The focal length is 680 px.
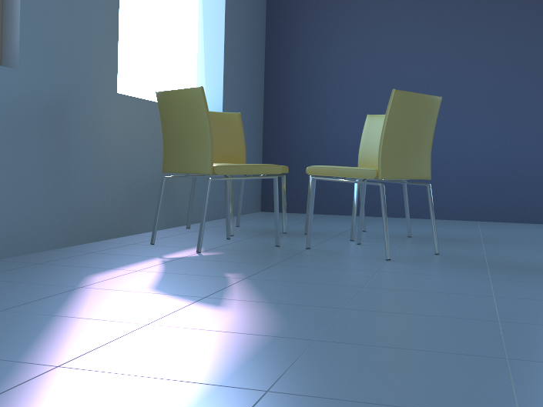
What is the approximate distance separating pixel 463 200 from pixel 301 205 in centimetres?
128

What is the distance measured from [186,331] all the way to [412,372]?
1.70 ft

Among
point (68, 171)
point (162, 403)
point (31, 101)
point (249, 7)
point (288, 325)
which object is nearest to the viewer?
point (162, 403)

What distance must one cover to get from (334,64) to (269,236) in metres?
2.31

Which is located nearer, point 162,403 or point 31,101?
point 162,403

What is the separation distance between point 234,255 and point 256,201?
2.76 m

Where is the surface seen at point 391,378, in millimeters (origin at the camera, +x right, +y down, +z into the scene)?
(211, 307, 1211)

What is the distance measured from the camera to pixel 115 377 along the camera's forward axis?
1177 mm

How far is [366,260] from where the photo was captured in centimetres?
278

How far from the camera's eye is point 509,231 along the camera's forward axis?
4335 millimetres

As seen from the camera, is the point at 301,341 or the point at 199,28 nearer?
the point at 301,341

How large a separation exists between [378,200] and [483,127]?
98cm

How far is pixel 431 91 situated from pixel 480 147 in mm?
570

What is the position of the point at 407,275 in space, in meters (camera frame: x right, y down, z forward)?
(0.48, 0.25, 2.42)

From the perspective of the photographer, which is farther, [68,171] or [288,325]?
[68,171]

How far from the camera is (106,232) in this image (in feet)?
10.8

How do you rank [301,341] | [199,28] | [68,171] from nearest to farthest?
[301,341]
[68,171]
[199,28]

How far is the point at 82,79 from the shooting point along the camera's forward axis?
119 inches

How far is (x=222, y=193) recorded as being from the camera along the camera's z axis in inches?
189

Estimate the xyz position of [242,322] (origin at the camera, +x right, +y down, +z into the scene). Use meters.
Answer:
(-0.07, 0.28, 1.61)

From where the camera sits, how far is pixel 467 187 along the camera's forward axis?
5.23m

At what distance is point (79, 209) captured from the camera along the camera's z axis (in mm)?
3045

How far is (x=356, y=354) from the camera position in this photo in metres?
1.36
